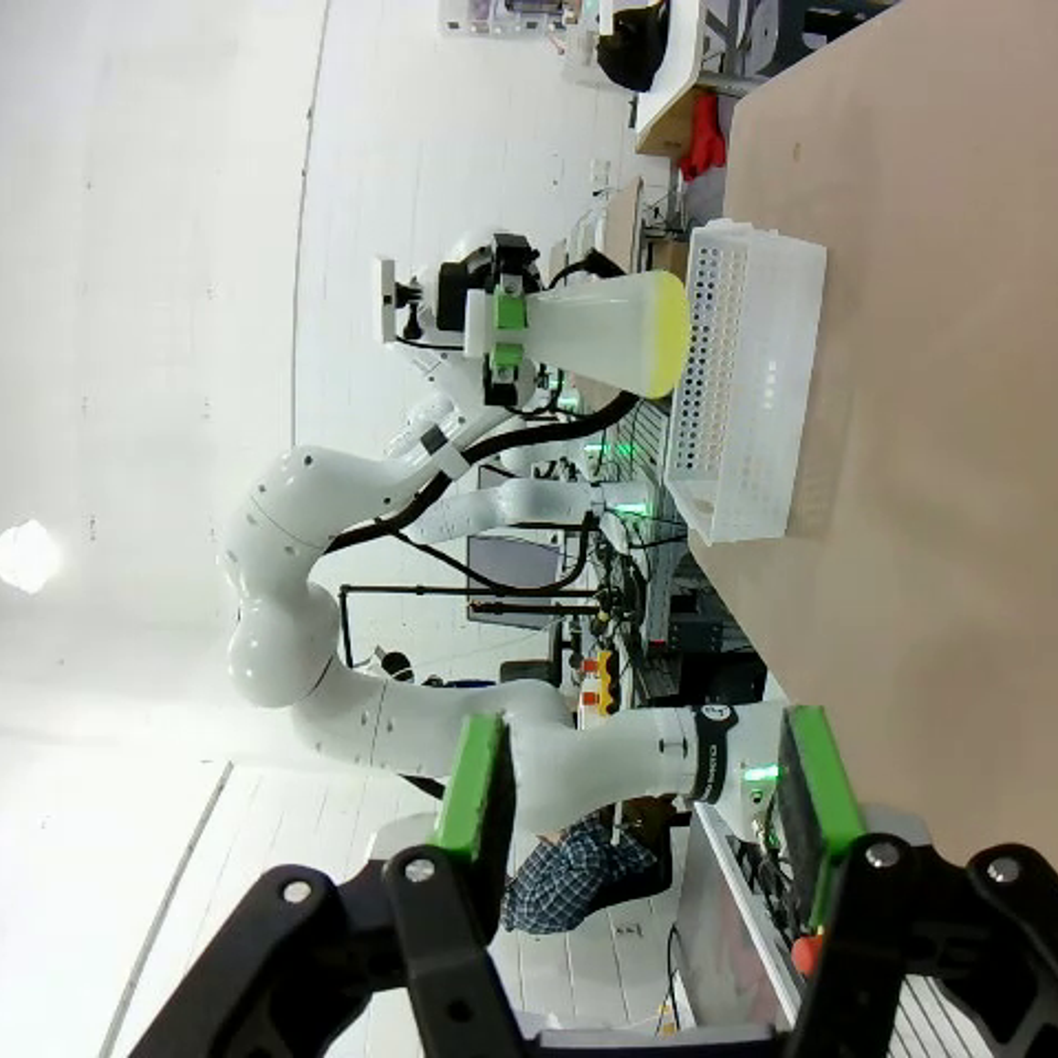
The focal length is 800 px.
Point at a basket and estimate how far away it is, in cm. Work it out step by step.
Position in the image: (752, 389)
Opposite edges: (721, 540), (763, 230)
Span in the image = √((763 - 721)² + (540 - 230)²) = 313 px
Physical span ≈ 27.6 cm
Depth = focal length × physical span / span in the image = 800 × 27.6 / 313 = 70.5 cm
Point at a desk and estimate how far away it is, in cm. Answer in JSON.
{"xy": [1052, 441], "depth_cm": 36.2}
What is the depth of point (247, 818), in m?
3.25
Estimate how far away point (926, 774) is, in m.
0.46
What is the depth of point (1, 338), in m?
3.48
